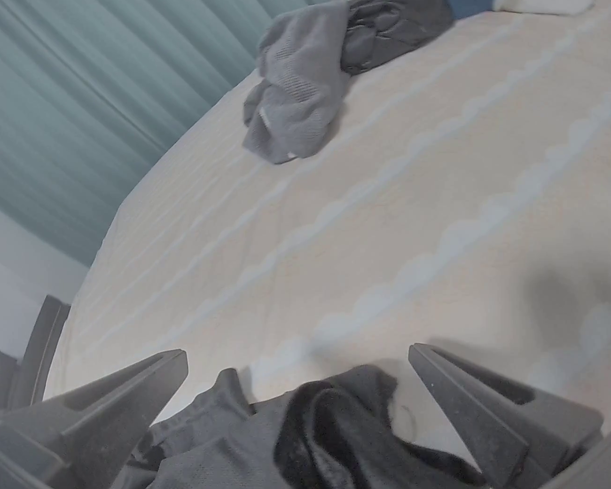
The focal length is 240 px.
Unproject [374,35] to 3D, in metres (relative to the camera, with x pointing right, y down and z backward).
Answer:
(0.090, -0.257, -0.236)

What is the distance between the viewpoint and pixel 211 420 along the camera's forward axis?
132 millimetres

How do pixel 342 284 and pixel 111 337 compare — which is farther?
pixel 111 337

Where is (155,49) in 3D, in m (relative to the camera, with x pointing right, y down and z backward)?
(-0.791, -1.030, -0.920)

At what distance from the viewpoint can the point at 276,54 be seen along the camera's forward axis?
225mm

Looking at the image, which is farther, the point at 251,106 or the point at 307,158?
the point at 251,106

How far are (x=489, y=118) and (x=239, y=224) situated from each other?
239mm

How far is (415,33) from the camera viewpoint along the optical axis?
22.4 centimetres

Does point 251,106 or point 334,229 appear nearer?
point 334,229

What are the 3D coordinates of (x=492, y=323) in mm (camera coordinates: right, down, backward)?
(82, 35, -90)

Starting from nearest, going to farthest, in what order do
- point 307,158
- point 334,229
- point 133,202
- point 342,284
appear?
point 342,284 → point 334,229 → point 307,158 → point 133,202

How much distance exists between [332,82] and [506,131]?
0.635 ft

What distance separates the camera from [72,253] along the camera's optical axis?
1.72 m

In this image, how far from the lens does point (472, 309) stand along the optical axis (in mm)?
98

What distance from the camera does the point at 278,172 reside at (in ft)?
0.85

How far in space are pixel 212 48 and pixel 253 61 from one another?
234 millimetres

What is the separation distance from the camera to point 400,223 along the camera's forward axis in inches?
5.63

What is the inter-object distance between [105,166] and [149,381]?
1.89 meters

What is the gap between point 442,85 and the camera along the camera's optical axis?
0.18m

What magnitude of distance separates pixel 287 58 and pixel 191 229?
251mm

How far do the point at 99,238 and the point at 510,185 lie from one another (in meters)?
2.47

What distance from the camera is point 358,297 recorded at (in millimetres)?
135

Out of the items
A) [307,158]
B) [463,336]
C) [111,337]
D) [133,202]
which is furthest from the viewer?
[133,202]
